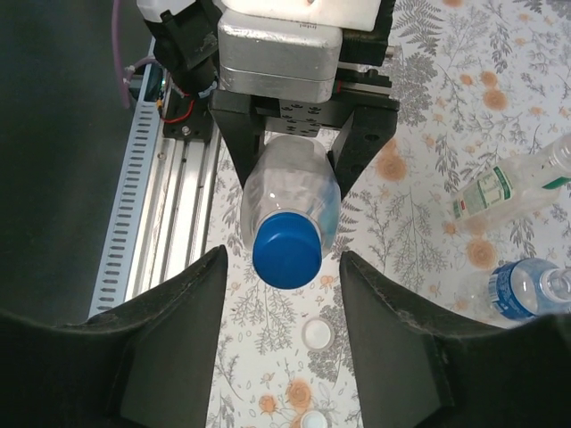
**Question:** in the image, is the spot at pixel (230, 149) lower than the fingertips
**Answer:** no

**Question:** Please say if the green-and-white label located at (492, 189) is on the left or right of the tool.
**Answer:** right

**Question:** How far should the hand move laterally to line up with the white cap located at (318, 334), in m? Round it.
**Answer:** 0.04 meters to the right

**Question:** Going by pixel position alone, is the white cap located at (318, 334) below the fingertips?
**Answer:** yes

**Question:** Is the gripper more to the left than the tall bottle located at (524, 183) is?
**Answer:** yes

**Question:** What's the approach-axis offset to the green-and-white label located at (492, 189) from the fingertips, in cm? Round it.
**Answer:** approximately 20 centimeters

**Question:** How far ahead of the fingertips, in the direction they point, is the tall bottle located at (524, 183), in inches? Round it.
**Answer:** approximately 7 inches

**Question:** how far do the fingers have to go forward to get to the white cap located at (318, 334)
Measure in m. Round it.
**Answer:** approximately 0.09 meters

